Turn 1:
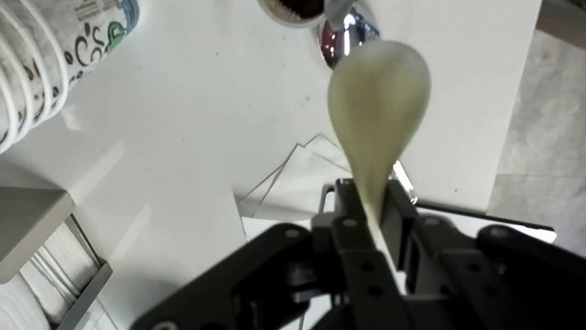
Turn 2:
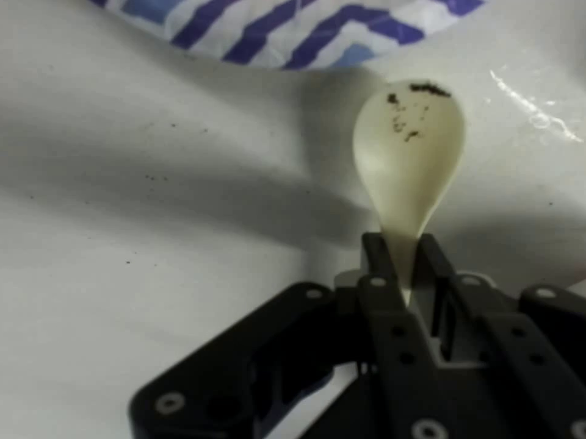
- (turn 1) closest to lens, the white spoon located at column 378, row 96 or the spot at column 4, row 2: white spoon located at column 378, row 96
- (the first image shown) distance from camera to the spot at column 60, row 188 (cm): 43.0
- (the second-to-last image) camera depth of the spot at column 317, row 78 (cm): 29.9
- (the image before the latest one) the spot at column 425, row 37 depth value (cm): 26.8
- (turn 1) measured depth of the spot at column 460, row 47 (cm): 26.7
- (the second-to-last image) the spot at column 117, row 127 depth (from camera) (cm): 36.5
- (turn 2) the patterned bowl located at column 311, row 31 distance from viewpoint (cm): 10.4
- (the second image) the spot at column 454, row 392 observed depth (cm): 8.7
